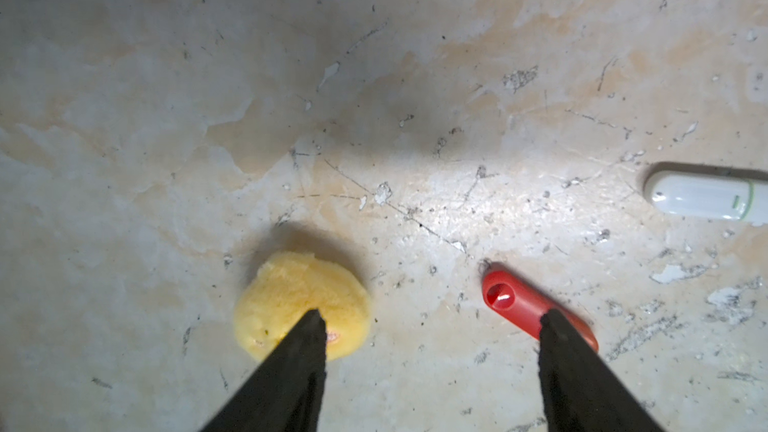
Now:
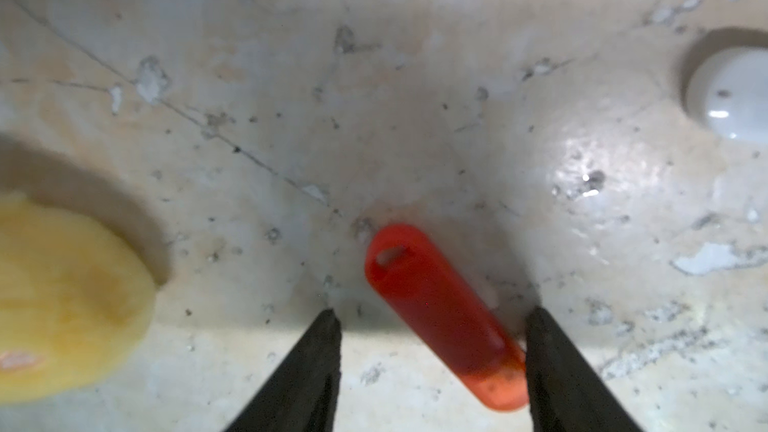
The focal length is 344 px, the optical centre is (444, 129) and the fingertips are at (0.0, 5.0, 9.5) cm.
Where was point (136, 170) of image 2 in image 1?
[364, 238]
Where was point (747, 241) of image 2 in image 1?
[688, 263]
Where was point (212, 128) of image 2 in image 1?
[409, 215]
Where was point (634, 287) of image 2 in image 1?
[632, 292]
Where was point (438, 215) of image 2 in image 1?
[524, 255]
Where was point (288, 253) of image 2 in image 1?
[440, 281]
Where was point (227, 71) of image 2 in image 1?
[422, 188]
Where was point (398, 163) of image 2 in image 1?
[504, 229]
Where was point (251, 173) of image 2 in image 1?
[426, 237]
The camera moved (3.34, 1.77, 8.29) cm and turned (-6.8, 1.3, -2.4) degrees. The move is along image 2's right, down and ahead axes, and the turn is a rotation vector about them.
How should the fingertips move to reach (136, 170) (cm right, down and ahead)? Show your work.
In image 1: (364, 238)
Lens distortion: small
With the camera's turn undone = (364, 238) rotated by (6.8, -1.3, 2.4) degrees = (355, 192)
Parallax in x = 355 − 136 = 219 px
Pixels from centre = 355 − 444 = -89 px
Depth = (focal length × move right − pixels from centre × move ahead) ÷ parallax = (344 × 3.34 − (-89) × 8.29) ÷ 219 = (1148.96 − (-737.81)) ÷ 219 = 1886.77 ÷ 219 = 8.6 cm
Right of the camera = (x − centre x) × depth ÷ focal length = (136 − 444) × 8.6 ÷ 344 = -7.7 cm
Down from the camera = (y − centre y) × depth ÷ focal length = (170 − 129) × 8.6 ÷ 344 = 1.0 cm
Offset = (right, down, depth) − fingertips = (-7.7, 1.0, 8.6) − (0.0, 5.0, 9.5) = (-7.7, -4.0, -0.9) cm
Would closing now pinch that exact spot? no
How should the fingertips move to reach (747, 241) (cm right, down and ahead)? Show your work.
In image 1: (688, 263)
Lens distortion: small
With the camera's turn undone = (688, 263) rotated by (6.8, -1.3, 2.4) degrees = (663, 225)
Parallax in x = 663 − 747 = -84 px
Pixels from centre = 663 − 444 = 219 px
Depth = (focal length × move right − pixels from centre × move ahead) ÷ parallax = (344 × 3.34 − 219 × 8.29) ÷ (-84) = (1148.96 − 1815.51) ÷ (-84) = -666.55 ÷ (-84) = 7.9 cm
Right of the camera ≈ 7.0 cm
Down from the camera ≈ 2.4 cm
Offset = (right, down, depth) − fingertips = (7.0, 2.4, 7.9) − (0.0, 5.0, 9.5) = (7.0, -2.6, -1.6) cm
Would closing now pinch that exact spot? no
